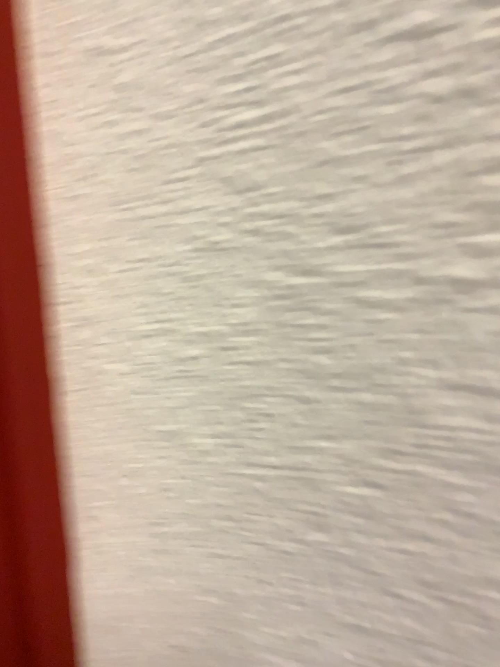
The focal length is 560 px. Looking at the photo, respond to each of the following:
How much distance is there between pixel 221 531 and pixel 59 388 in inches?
5.5

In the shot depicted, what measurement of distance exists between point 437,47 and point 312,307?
9cm

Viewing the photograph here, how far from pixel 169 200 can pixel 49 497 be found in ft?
0.73

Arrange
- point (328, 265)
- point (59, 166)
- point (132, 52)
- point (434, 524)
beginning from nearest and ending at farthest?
point (434, 524) < point (328, 265) < point (132, 52) < point (59, 166)

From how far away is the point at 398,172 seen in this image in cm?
19

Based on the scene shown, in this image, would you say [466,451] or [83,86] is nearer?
[466,451]

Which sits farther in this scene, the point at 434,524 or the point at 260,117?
the point at 260,117

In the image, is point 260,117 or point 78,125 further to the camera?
point 78,125

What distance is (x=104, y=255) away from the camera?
0.89 ft

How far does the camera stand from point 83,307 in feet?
0.96

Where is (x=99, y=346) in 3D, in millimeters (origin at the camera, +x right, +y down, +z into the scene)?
(-76, 10, 284)

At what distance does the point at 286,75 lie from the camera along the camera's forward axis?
196mm

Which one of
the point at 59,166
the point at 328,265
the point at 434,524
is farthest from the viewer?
the point at 59,166

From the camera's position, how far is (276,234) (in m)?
0.21

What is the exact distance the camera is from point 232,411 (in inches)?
8.8

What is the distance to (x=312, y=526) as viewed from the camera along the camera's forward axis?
0.64ft

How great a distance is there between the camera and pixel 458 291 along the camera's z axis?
0.18m

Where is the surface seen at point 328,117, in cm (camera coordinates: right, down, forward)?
(3, -7, 19)

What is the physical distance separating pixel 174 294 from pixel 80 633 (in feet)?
0.74

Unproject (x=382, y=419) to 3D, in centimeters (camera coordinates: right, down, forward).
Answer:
(4, 3, 18)

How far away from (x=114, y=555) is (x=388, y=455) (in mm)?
196

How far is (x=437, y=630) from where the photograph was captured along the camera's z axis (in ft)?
0.48

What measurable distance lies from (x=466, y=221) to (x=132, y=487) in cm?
21
